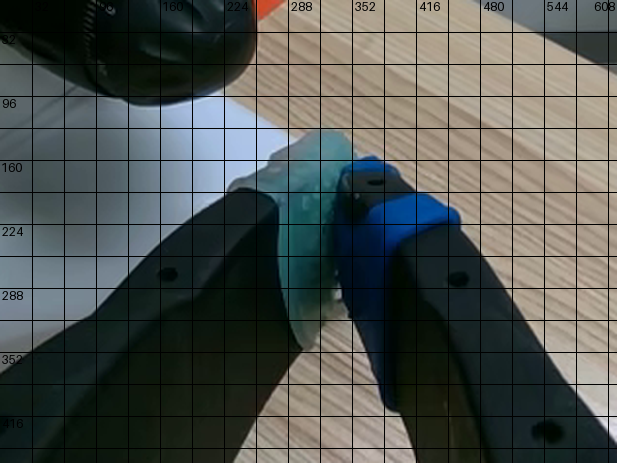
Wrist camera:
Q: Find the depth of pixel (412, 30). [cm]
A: ~37.6cm
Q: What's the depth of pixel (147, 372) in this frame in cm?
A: ~8.3cm
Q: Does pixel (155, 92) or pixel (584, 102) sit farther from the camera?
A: Pixel (584, 102)
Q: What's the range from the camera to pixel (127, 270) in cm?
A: ~23.3cm
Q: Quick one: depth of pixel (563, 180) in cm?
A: ~32.4cm
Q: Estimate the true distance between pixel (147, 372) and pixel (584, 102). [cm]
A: ~31.7cm
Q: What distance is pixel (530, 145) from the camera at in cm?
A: ~33.5cm
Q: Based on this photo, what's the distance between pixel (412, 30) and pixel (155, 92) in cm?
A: ~22.2cm
